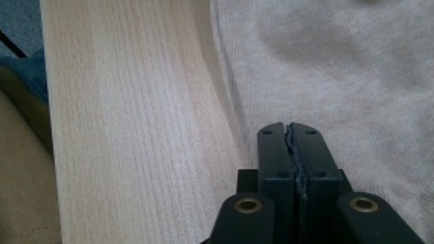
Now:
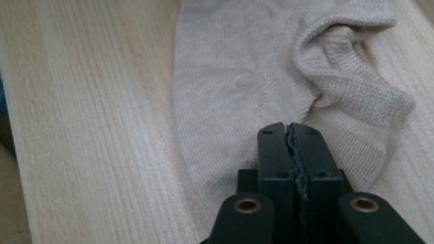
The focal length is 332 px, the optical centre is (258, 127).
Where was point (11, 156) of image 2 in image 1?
[42, 145]
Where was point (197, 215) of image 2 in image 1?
out of view
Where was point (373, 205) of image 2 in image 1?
on the gripper
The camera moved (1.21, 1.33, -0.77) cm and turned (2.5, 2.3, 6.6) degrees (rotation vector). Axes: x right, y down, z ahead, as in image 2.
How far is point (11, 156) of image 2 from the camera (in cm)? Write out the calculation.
In image 1: (42, 145)
Lens distortion: small
With the camera's turn undone = (42, 145) rotated by (-2.5, -2.3, -6.6) degrees = (26, 187)
Disparity in y = 187 − 156 = 31 px
Pixels from centre = 187 − 127 = 60 px
Depth = (focal length × move down − pixels from centre × move ahead) / disparity = (332 × 1.33 − 60 × (-0.77)) / 31 = (441.56 − (-46.2)) / 31 = 487.76 / 31 = 15.7 cm
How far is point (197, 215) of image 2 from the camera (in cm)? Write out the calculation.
In image 1: out of view, so can't triangulate
Depth ≈ 11.3 cm
